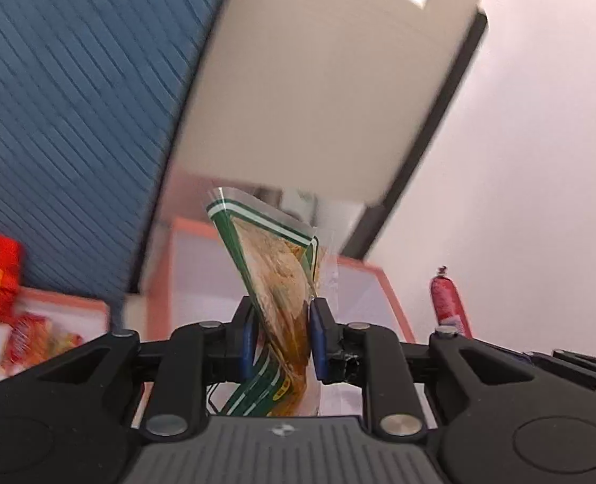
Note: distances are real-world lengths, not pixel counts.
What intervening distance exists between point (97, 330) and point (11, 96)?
0.847ft

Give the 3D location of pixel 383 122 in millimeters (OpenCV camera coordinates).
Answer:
(99, -135, 435)

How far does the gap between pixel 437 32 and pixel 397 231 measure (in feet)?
1.41

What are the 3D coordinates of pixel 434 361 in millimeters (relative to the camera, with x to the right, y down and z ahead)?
(34, 30, 92)

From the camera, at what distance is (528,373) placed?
74mm

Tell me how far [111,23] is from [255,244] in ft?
0.75

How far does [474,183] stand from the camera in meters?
0.60

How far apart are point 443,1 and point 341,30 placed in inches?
5.24

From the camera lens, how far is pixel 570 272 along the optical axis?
446 mm

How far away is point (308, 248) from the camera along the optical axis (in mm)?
149

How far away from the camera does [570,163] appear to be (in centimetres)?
45.2

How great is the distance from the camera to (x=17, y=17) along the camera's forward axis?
0.666ft

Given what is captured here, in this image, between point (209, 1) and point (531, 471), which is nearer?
point (531, 471)

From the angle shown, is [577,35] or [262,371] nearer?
[262,371]

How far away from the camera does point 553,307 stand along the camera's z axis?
464mm

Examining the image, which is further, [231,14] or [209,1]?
[231,14]

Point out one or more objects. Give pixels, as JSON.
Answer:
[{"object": "green-bordered clear snack pouch", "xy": [281, 295]}]

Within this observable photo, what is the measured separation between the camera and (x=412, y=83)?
1.354 feet
